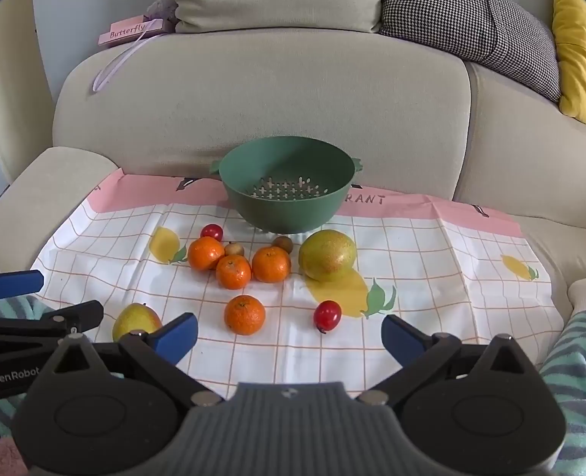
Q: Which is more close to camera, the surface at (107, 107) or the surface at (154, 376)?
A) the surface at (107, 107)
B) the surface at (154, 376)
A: B
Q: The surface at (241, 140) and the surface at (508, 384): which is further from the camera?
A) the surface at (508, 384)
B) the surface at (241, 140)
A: B
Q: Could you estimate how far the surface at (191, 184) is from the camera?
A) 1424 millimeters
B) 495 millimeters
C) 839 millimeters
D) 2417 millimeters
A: B
